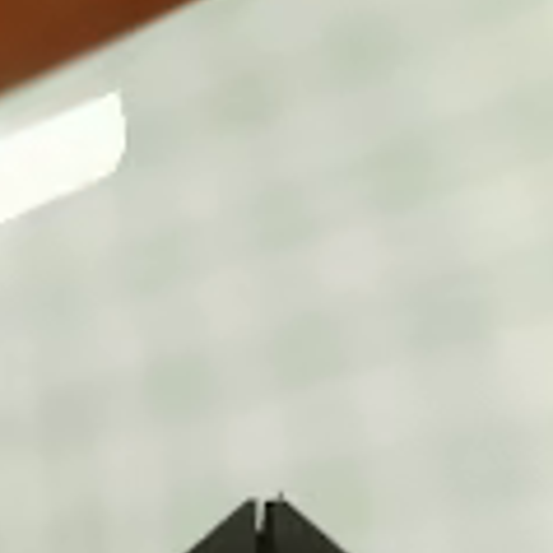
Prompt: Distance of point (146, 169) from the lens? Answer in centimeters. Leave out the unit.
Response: 62.5

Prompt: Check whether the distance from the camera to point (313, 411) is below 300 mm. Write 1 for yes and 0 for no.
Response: 0

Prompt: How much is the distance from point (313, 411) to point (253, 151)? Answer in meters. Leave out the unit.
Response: 0.153

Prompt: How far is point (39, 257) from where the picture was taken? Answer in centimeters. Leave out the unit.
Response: 64.5

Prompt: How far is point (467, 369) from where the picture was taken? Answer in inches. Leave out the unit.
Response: 20.1

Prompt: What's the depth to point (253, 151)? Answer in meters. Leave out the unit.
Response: 0.596

